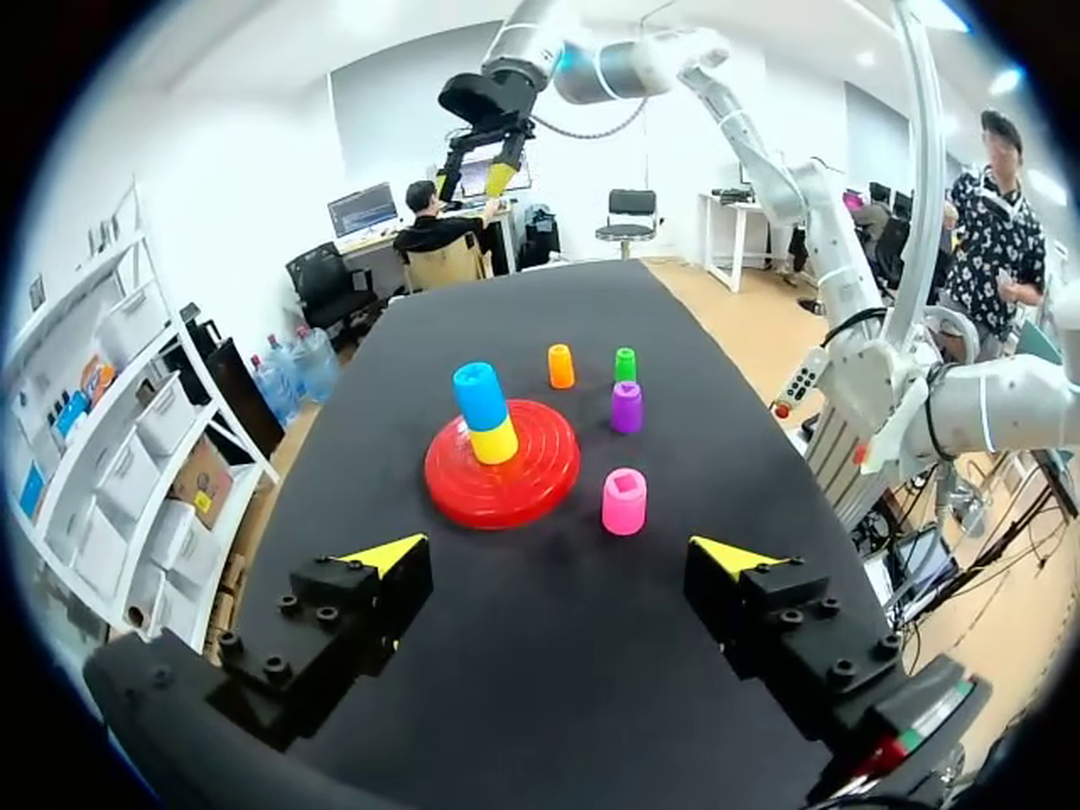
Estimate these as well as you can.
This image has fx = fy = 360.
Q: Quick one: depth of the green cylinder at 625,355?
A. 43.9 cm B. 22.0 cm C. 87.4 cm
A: A. 43.9 cm
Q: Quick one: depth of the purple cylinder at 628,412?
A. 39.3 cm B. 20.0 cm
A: A. 39.3 cm
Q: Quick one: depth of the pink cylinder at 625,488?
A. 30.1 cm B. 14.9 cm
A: A. 30.1 cm
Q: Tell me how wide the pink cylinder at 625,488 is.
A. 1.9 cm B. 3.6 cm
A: B. 3.6 cm
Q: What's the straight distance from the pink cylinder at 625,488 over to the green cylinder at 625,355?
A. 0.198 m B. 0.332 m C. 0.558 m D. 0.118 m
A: A. 0.198 m
